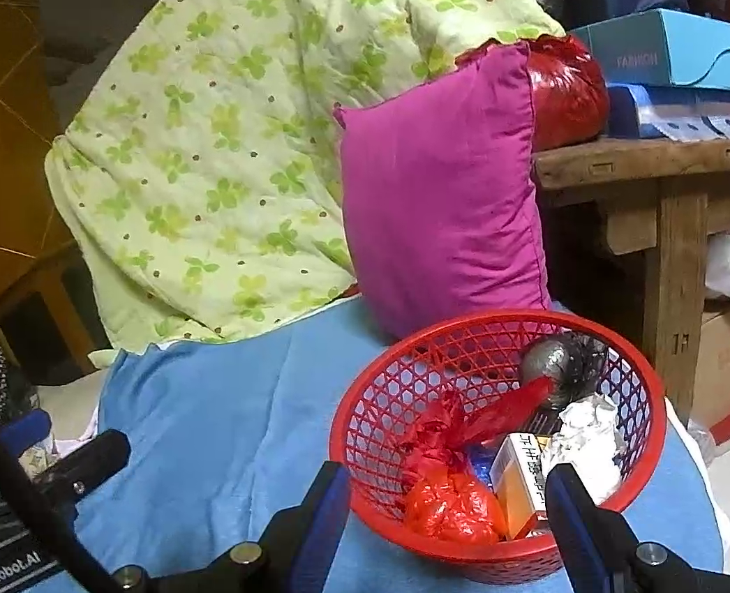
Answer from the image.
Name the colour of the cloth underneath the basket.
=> Blue
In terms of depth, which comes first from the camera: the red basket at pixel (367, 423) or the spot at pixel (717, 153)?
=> The red basket.
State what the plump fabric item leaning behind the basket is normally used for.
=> Resting or cushioning the head or back
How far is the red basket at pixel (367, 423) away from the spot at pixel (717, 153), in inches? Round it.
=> About 22in.
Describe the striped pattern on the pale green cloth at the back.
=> The pale green cloth isn't striped; it has a leafy, clover-like print.
